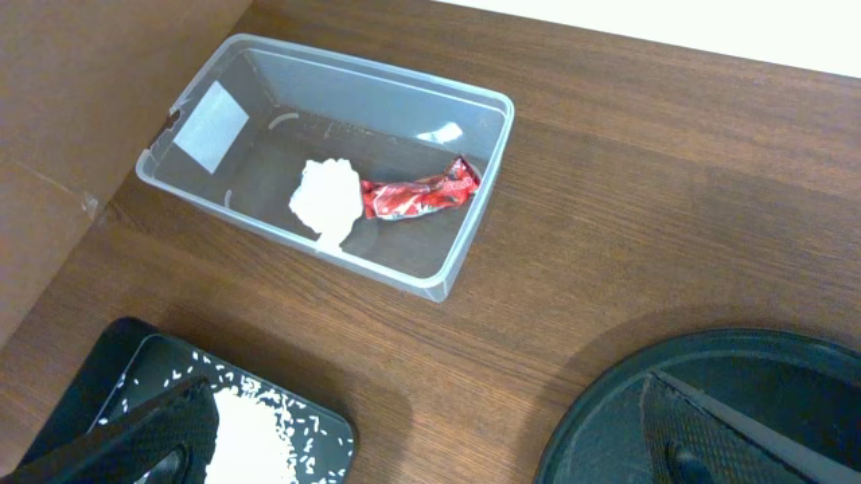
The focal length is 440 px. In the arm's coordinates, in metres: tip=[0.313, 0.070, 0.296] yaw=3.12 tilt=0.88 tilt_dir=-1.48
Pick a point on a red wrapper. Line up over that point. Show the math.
Red wrapper: at (396, 200)
Going straight down, the gripper lands at: (478, 425)
Offset right in the image ≈ -0.073 m
Offset up in the image ≈ 0.205 m
Image right, in the arm's axes = (cos(yaw), sin(yaw)) = (cos(3.12), sin(3.12)) = (-1.000, 0.022)
Image up, in the arm's axes = (-sin(yaw), cos(yaw)) = (-0.022, -1.000)
Move = offset right × image right + offset up × image up = -0.073 × (-1.000, 0.022) + 0.205 × (-0.022, -1.000) = (0.068, -0.207) m
Goal = tip + move = (0.313, 0.070) + (0.068, -0.207) = (0.381, -0.137) m
Length of the move = √(0.068² + (-0.207)²) = 0.218 m
Already lined up (within 0.02 m)? 0.218 ≥ 0.02, so no
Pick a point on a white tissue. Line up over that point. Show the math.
White tissue: at (327, 207)
Going straight down, the gripper lands at: (478, 425)
Offset right in the image ≈ -0.144 m
Offset up in the image ≈ 0.204 m
Image right, in the arm's axes = (cos(yaw), sin(yaw)) = (cos(3.12), sin(3.12)) = (-1.000, 0.022)
Image up, in the arm's axes = (-sin(yaw), cos(yaw)) = (-0.022, -1.000)
Move = offset right × image right + offset up × image up = -0.144 × (-1.000, 0.022) + 0.204 × (-0.022, -1.000) = (0.140, -0.207) m
Goal = tip + move = (0.313, 0.070) + (0.140, -0.207) = (0.453, -0.137) m
Length of the move = √(0.140² + (-0.207)²) = 0.250 m
Already lined up (within 0.02 m)? 0.250 ≥ 0.02, so no
